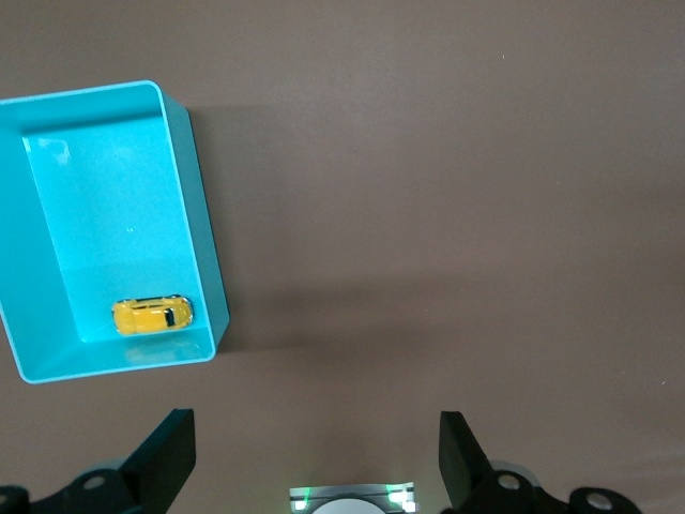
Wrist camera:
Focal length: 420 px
### depth of the surface at column 148, row 497
Measure in mm. Just the number.
115

### Can you tell how far the surface at column 31, row 283 is from the camera? Measure in mm. Just the number.
521

### how far away is the surface at column 625, row 111 from the camera in this shot
Measure in mm. Just the number.
540

### I'm trying to tell which is farther from the camera, the surface at column 303, row 404 or the surface at column 324, row 73.
surface at column 303, row 404

### Give me the direct distance from the surface at column 303, row 404 to the surface at column 625, row 111. Measure in mm. Just the number.
601

### Estimate the true distance between the surface at column 474, row 284 and the surface at column 305, row 377. Measure in mm. Just the number.
280

